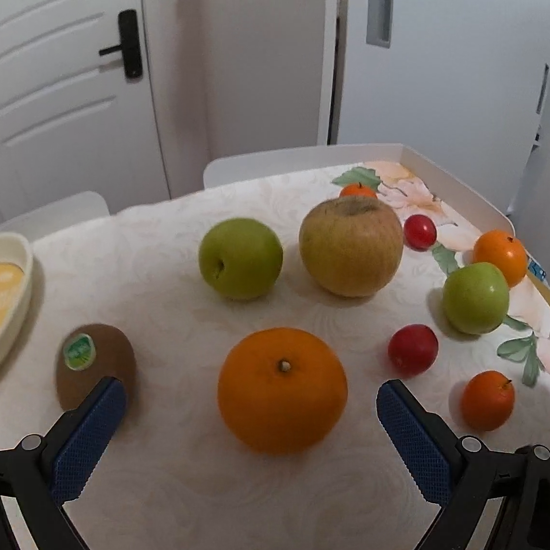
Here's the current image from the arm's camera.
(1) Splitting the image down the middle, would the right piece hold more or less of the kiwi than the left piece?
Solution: less
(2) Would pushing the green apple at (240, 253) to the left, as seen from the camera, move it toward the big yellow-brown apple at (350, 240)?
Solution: no
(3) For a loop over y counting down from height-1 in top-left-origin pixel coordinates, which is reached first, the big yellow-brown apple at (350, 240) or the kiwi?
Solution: the kiwi
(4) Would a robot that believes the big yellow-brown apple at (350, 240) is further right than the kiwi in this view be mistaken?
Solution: no
